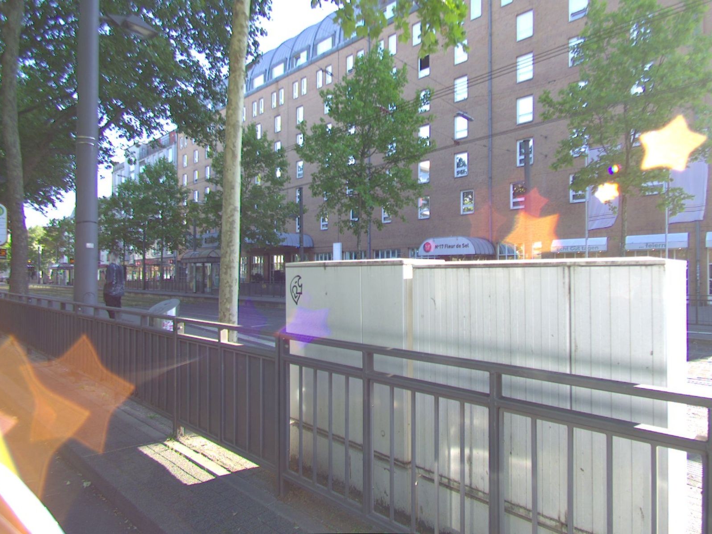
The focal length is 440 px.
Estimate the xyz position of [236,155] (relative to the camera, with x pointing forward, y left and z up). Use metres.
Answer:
(4.24, 1.13, 1.03)

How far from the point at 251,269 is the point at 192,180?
19188 millimetres

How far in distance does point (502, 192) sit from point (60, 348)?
28461mm

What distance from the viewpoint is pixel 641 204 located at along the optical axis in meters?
24.3

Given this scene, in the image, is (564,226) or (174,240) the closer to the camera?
(564,226)

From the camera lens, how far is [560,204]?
90.1ft

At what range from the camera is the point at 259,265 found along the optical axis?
51178 mm

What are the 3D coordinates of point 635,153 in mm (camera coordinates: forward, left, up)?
(13702, -8737, 3450)

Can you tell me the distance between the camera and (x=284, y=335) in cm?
1217

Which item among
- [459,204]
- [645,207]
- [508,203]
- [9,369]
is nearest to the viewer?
[9,369]

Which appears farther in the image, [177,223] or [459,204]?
[177,223]

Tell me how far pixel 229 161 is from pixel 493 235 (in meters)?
28.5

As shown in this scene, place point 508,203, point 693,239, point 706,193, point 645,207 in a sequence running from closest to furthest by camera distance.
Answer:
point 706,193, point 693,239, point 645,207, point 508,203

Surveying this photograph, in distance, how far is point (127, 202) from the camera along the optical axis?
149 feet

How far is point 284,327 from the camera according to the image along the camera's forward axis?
14.0 meters

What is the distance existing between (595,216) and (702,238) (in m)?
6.08

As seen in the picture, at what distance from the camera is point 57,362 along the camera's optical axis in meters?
6.09

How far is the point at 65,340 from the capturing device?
19.7ft

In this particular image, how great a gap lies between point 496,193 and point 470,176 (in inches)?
95.6

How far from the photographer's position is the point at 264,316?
1839 cm

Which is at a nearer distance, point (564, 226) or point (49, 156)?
point (49, 156)

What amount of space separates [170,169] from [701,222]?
39.3 meters

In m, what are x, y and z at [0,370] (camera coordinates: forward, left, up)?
(6.52, 5.13, -1.45)
